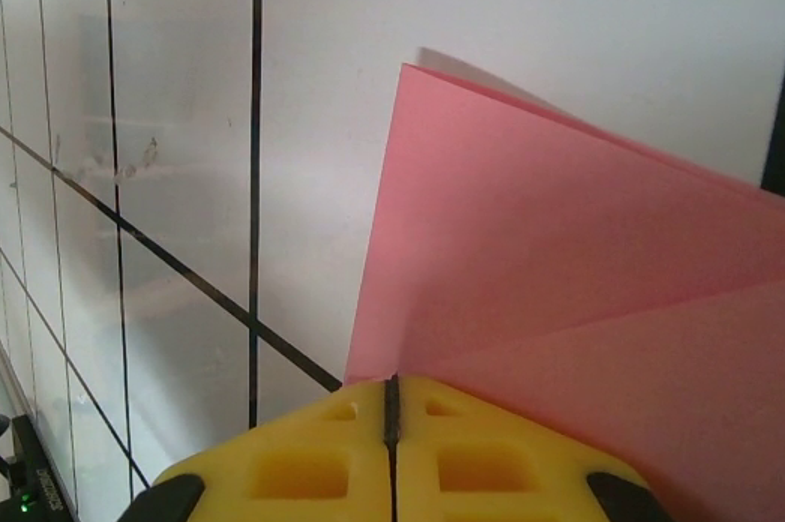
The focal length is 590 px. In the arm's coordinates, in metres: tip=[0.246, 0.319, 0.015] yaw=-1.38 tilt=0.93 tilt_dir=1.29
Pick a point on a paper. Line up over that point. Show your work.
Paper: pixel (622, 278)
Spot straight below the gripper: (422, 401)
Error right in the picture ~ 0.035 m
Error up in the picture ~ 0.027 m
Picture right, in the arm's axes = (cos(yaw), sin(yaw)) = (cos(-1.38), sin(-1.38)) = (0.190, -0.982)
Picture up, in the arm's axes = (-sin(yaw), cos(yaw)) = (0.982, 0.190)
Move = error right * picture right + error up * picture up = 0.035 * (0.190, -0.982) + 0.027 * (0.982, 0.190) = (0.033, -0.029) m
New position = tip + move = (0.246, 0.319) + (0.033, -0.029) = (0.279, 0.290) m
Distance to move = sqrt(0.033**2 + (-0.029)**2) = 0.044 m
Lined up to begin with (within 0.02 m)? 0.044 >= 0.02, so no
